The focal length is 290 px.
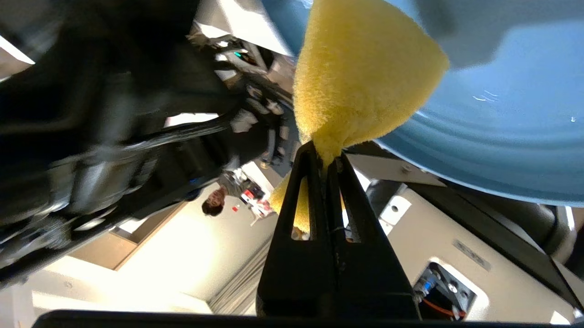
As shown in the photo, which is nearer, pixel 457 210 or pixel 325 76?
pixel 325 76

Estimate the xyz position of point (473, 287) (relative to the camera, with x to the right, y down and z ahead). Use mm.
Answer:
(174, 120, 280)

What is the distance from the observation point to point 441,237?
1.009ft

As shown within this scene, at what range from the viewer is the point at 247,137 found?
0.424 metres

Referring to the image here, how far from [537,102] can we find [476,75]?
0.091 ft

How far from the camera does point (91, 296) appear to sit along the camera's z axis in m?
2.784

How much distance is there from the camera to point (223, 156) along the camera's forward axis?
15.90 inches

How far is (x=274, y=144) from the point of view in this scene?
46.1 centimetres

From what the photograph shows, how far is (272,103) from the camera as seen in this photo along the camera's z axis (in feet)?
1.433

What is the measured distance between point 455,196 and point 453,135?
208 mm

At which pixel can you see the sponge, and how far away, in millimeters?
(360, 77), 110 millimeters

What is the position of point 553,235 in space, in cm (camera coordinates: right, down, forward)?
(31.6, 8.9, 35.3)

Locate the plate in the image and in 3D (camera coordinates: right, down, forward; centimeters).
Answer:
(502, 137), at (10.7, -1.3, 15.0)

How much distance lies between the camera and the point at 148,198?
34.6 centimetres

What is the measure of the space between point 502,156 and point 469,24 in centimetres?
6.9

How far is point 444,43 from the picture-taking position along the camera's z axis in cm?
14.1

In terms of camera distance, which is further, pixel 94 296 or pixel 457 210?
pixel 94 296

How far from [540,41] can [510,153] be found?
2.22 inches

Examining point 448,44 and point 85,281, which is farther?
point 85,281
